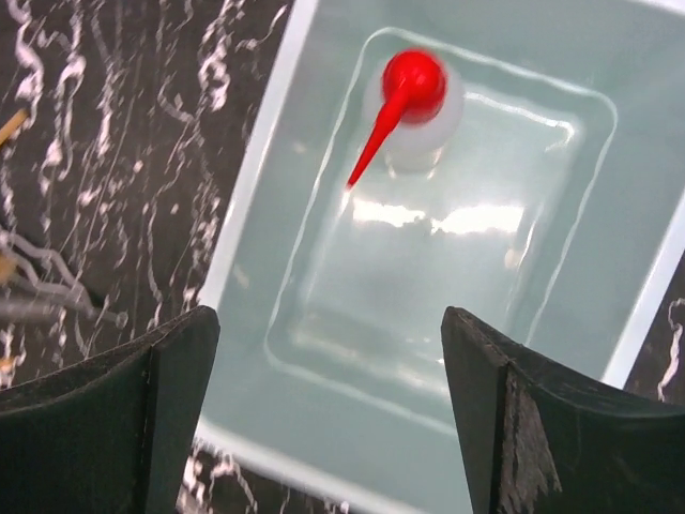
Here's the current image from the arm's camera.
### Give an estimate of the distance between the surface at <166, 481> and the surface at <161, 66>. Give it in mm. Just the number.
370

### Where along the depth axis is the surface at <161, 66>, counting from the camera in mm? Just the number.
391

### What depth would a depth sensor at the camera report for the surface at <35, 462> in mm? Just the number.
63

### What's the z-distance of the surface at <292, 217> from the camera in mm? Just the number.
312

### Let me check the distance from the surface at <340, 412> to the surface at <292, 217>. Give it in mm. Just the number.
136

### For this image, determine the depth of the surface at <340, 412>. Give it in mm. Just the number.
314

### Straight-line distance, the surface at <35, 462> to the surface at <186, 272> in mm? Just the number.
351

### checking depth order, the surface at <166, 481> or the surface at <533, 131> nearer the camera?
surface at <166, 481>

